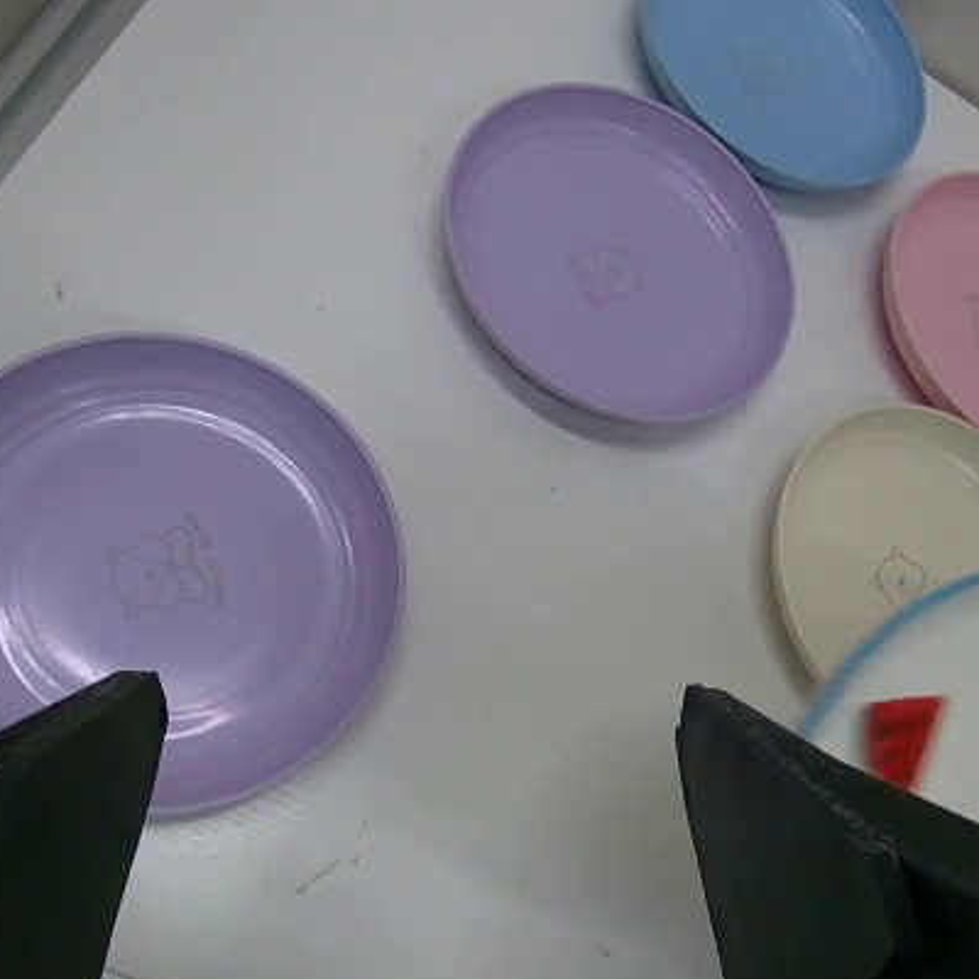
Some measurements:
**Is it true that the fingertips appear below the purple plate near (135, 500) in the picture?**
Yes.

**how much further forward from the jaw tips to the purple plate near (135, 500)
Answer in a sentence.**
Along the tool axis, the purple plate near (135, 500) sits beyond the tool tip by 0.204 meters.

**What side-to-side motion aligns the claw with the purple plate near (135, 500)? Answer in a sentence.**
I need to move sideways to line up with the purple plate near (135, 500), and the move is 0.129 meters left.

